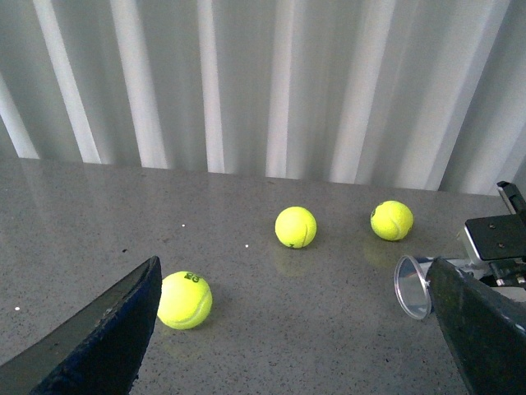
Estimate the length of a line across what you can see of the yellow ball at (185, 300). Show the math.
Actual span ≈ 6.4 cm
Opposite edges: (181, 329), (190, 272)
Span in pixels = √((190 - 181)² + (329 - 272)²) = 58 px
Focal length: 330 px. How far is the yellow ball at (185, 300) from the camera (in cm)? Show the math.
Distance from the camera = focal length · actual span / span in pixels = 330 · 6.4 / 58 = 36.4 cm
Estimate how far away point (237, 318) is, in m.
0.413
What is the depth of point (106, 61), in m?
0.655
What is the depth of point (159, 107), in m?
0.679
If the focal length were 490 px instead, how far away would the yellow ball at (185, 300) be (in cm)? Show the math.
Distance from the camera = focal length · actual span / span in pixels = 490 · 6.4 / 58 = 54.1 cm
